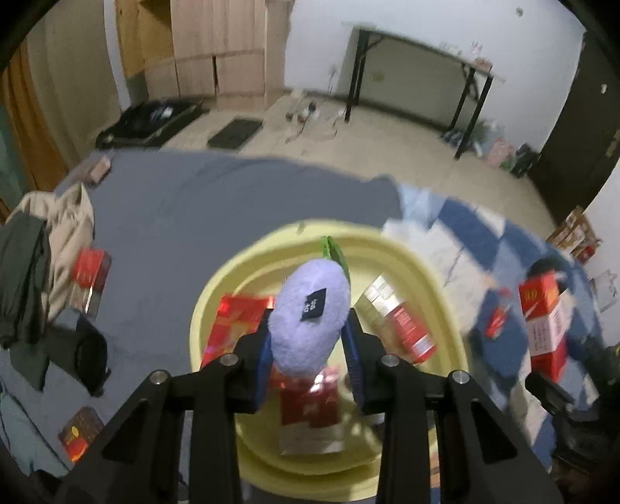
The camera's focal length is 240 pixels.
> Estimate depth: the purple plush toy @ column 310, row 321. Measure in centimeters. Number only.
9
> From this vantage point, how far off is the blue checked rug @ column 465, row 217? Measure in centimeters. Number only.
31
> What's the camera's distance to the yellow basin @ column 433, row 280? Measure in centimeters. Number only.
22
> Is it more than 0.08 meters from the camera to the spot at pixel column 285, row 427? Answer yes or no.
Yes
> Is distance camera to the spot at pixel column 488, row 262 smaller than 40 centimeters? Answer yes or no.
Yes
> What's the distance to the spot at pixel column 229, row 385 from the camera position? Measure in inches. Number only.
3
